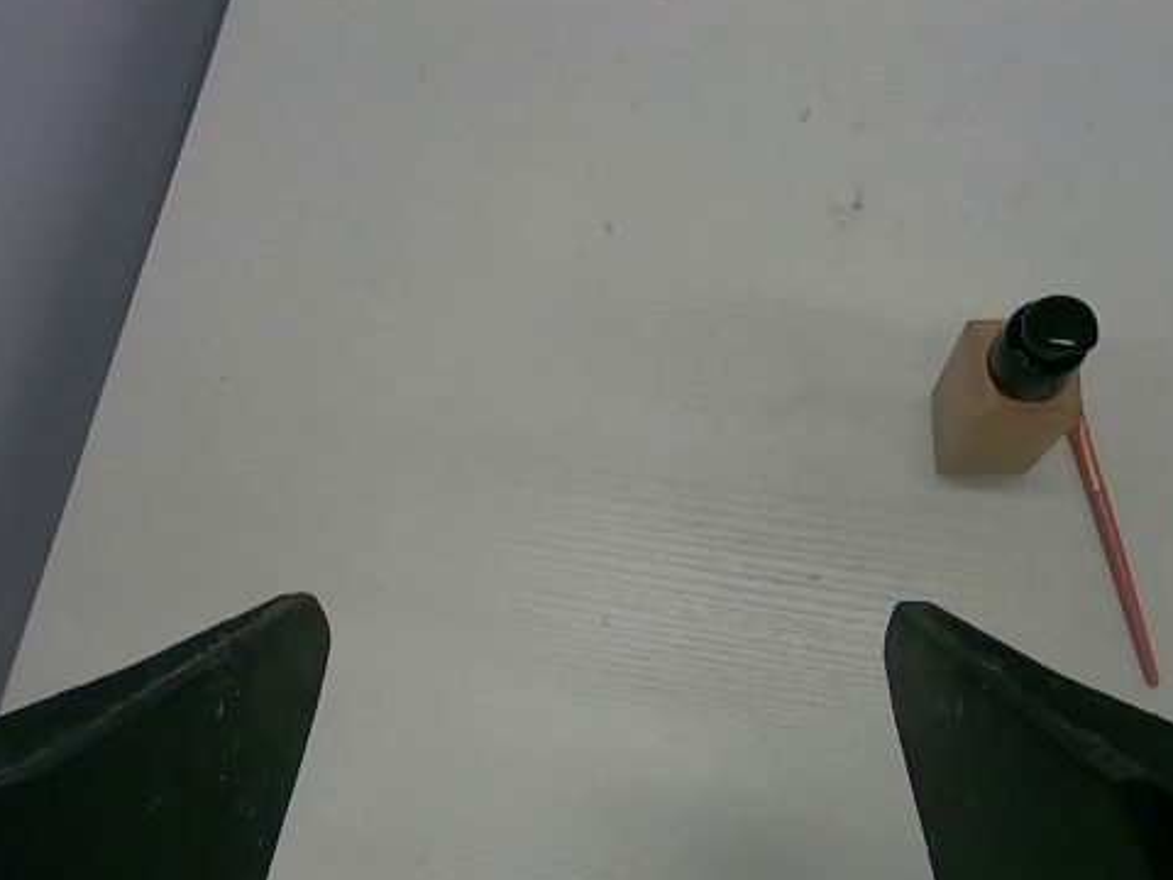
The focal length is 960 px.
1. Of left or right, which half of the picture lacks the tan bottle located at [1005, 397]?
Left
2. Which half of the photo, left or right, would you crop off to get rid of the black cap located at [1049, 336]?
Right
